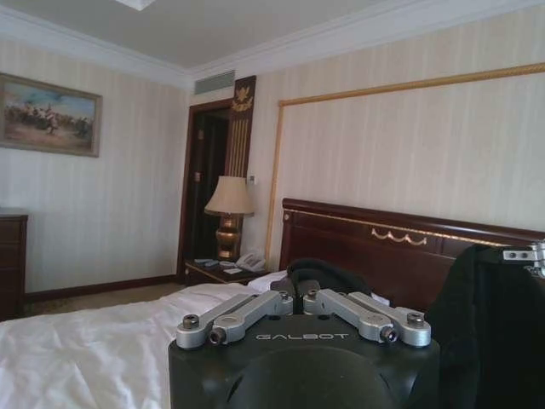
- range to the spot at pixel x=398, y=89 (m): 2.061
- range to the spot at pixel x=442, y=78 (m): 1.872
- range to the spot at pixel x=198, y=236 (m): 3.965
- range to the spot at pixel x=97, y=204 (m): 3.306
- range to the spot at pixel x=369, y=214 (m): 2.123
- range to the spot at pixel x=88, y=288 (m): 3.317
